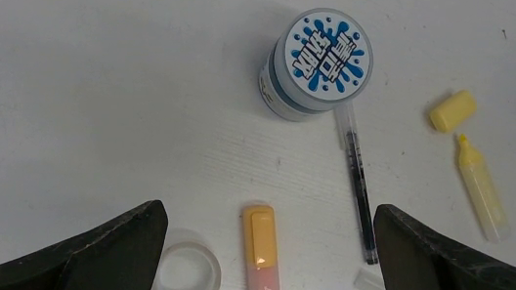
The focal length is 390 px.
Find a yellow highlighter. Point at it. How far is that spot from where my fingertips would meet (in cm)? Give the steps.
Where the fingertips would meet: at (268, 211), depth ≈ 14.9 cm
Yellow highlighter: at (479, 184), depth ≈ 34.1 cm
Forward = object depth − fingertip depth = 34.1 − 14.9 = 19.2 cm
Right of the fingertips ≈ 18.2 cm
Down from the fingertips ≈ -0.3 cm
Total distance = √(forward² + right² + down²) = √(19.2² + 18.2² + (-0.3)²) = 26.5 cm
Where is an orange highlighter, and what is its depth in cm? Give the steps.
Location: (260, 227)
Edge pixels: (248, 285), (278, 283)
Span in pixels = √((278 − 248)² + (285 − 283)²) = 30 px
Actual span ≈ 2.3 cm
Depth = focal length × actual span / span in pixels = 390 × 2.3 / 30 = 29.9 cm
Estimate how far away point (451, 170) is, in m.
0.348
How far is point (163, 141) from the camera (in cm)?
28.7
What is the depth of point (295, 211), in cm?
31.0
